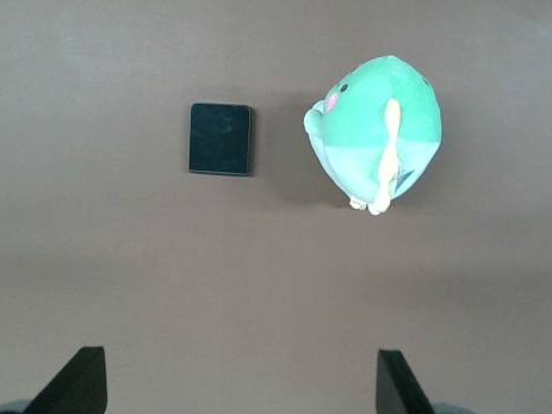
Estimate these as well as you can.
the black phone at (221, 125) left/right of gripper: Left.
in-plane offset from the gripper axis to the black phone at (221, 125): 51 mm left, then 94 mm up.
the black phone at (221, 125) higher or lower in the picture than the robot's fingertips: Higher.
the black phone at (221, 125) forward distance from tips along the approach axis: 402 mm.
